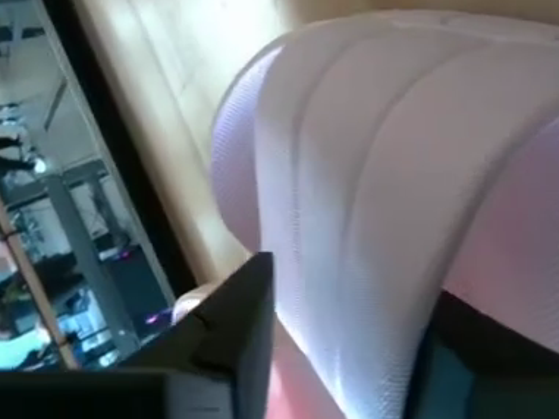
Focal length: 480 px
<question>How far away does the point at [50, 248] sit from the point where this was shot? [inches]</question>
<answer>107.0 in</answer>
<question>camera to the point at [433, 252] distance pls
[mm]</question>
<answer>72 mm</answer>
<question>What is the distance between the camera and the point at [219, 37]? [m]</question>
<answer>0.202 m</answer>
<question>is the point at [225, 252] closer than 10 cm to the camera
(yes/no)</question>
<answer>no</answer>
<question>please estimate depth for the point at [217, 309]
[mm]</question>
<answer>75 mm</answer>
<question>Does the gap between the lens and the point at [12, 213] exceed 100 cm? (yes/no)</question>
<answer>yes</answer>
